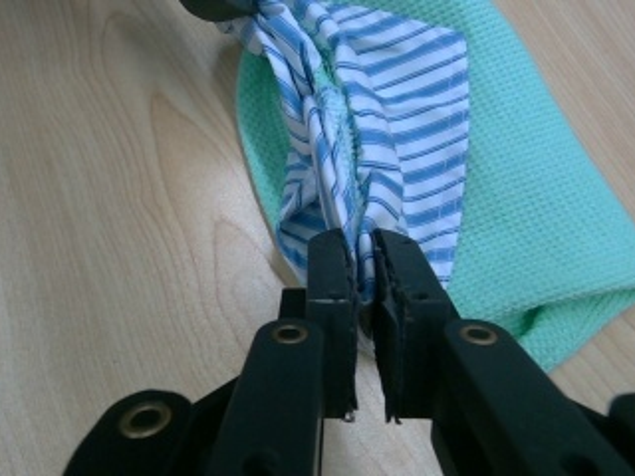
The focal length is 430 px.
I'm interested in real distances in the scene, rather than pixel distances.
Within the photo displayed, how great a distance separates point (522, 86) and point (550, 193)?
0.141 feet

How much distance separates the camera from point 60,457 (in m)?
0.118

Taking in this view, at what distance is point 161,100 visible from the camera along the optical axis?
0.161m

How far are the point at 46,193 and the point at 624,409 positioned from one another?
0.161 metres

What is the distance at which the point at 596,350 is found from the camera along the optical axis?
0.149 metres

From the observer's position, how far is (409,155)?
0.478ft

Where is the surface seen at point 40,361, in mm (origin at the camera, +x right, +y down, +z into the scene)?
(-80, 36, 125)

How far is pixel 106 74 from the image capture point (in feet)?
0.531

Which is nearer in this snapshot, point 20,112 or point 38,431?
point 38,431

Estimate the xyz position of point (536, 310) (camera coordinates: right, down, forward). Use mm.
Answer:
(73, 24, 142)

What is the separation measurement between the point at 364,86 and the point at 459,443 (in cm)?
9.9

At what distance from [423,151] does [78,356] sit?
0.126m

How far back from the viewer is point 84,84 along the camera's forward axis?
0.159 meters

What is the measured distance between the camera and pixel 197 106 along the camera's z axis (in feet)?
0.532

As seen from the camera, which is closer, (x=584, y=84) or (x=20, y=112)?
(x=20, y=112)

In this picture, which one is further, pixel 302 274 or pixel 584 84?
pixel 584 84

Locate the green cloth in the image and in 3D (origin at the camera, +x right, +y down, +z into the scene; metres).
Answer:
(538, 209), at (0.078, -0.010, 0.150)

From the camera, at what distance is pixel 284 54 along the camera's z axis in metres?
0.125
